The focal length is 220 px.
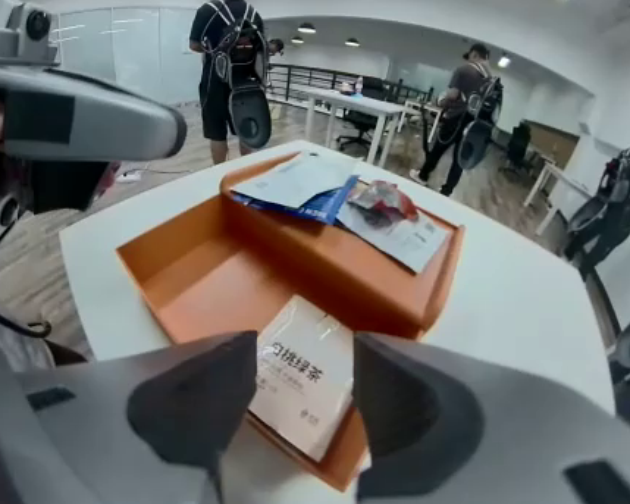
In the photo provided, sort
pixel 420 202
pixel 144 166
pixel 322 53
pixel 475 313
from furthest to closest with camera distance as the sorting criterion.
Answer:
pixel 322 53 > pixel 144 166 > pixel 420 202 > pixel 475 313

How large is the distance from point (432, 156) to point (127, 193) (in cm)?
298.1

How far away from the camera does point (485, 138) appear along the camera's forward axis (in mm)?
1478

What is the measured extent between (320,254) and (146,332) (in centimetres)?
17.2

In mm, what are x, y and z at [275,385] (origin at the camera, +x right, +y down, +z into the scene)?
(-29, 101, 154)

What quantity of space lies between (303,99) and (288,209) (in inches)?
224.70

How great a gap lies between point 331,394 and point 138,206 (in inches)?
13.97

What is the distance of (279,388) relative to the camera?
0.154 m

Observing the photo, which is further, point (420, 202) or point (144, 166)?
point (144, 166)

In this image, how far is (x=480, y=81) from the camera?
4.077ft

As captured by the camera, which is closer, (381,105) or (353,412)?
(353,412)

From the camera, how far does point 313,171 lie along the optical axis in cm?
23.2

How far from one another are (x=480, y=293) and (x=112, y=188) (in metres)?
2.398

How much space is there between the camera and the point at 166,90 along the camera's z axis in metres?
3.541

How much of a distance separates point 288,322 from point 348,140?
120.08 inches

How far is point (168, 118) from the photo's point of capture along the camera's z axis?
0.233 feet

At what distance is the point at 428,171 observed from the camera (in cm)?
225.2

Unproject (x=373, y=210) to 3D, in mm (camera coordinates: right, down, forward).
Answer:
(58, -39, 210)

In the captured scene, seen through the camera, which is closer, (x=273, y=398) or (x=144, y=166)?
(x=273, y=398)

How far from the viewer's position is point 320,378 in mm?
163

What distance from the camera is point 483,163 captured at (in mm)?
3678

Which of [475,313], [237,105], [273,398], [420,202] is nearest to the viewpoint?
[273,398]

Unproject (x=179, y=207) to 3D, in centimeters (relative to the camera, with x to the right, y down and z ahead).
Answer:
(-20.3, -6.2, 29.6)
